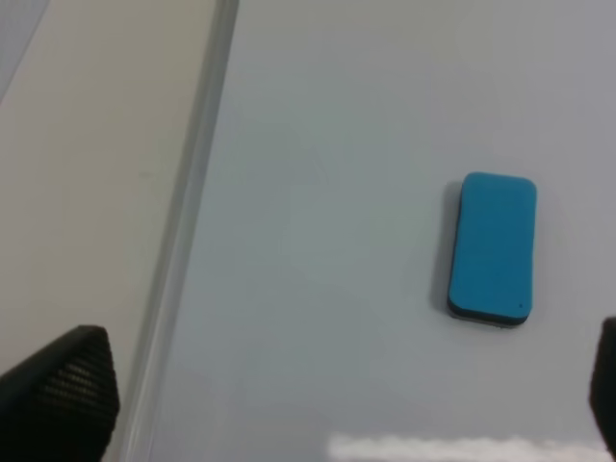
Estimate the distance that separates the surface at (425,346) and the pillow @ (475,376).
not in view

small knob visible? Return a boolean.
false

Kindly provide the distance between the eraser @ (493,246) and the surface at (269,365).
17.0cm

